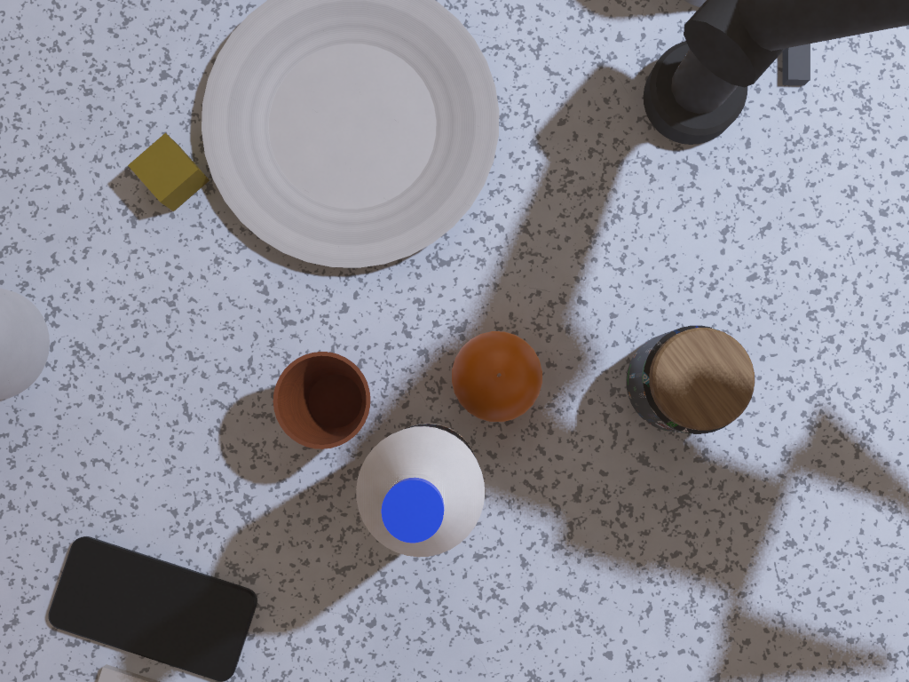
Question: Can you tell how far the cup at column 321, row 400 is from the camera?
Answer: approximately 79.3 centimetres

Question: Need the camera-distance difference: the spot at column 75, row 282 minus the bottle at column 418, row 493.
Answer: approximately 30.9 centimetres

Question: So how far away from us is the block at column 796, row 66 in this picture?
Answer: approximately 80.0 centimetres

